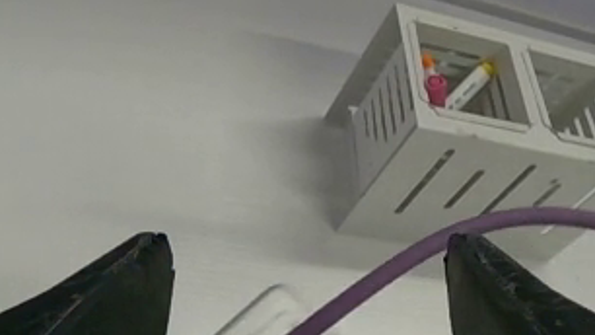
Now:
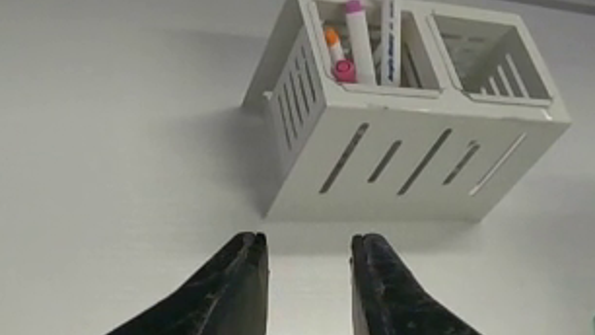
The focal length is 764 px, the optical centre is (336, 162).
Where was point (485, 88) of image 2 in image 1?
[569, 128]
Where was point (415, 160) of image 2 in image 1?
[493, 192]
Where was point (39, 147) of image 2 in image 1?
[129, 133]
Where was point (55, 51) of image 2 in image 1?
[152, 43]
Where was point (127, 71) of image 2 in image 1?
[218, 70]
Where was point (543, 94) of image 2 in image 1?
out of view
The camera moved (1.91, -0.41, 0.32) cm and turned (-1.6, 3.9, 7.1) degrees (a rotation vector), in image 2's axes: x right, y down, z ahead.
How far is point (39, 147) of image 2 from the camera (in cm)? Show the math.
Match in image 1: (129, 133)
Lens distortion: small
Corrected for the turn = (129, 133) rotated by (1.6, -3.9, -7.1) degrees = (69, 140)
Shift in x = 69 − 39 = 30 px
Pixels from centre = 69 − 336 = -267 px
Depth = (focal length × move right − pixels from centre × move ahead) / shift = (764 × 1.91 − (-267) × 0.32) / 30 = (1459.24 − (-85.44)) / 30 = 1544.68 / 30 = 51.5 cm
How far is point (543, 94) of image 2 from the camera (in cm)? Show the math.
Match in image 1: out of view, so can't triangulate
Estimated depth ≈ 53.7 cm
